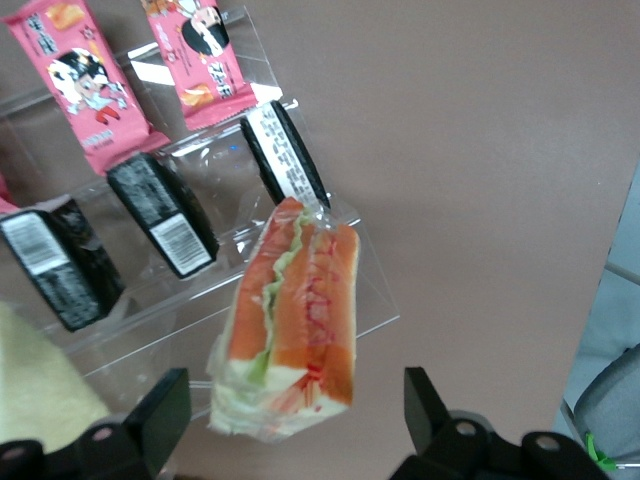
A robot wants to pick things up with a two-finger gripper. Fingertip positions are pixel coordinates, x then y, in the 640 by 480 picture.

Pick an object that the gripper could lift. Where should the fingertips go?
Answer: [[153, 255], [190, 148]]

